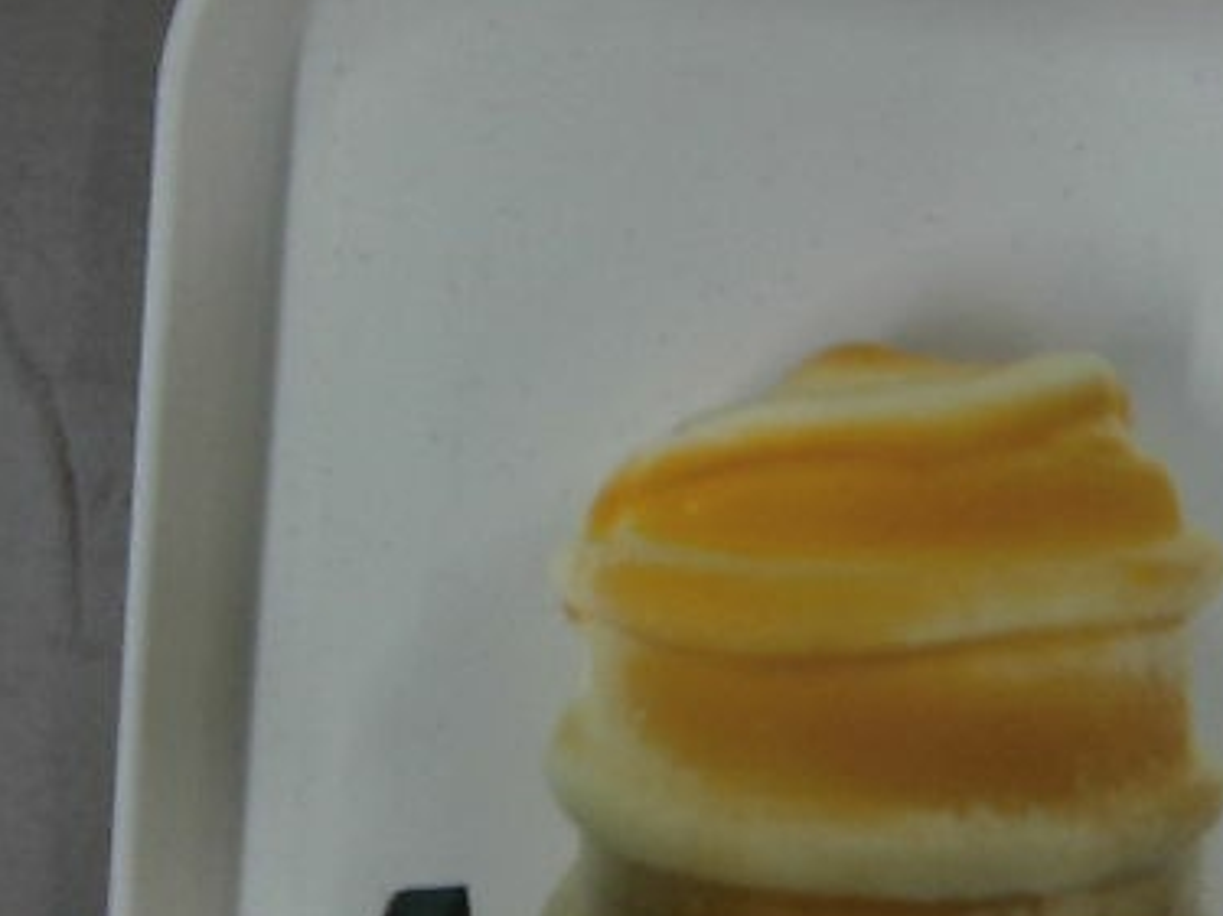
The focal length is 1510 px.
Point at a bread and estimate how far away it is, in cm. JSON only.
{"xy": [882, 709], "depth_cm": 13.5}
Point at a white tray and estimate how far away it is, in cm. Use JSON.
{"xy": [686, 92], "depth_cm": 16.4}
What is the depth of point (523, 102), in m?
0.164
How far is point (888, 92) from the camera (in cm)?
16.4
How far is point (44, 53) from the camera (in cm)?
16.5
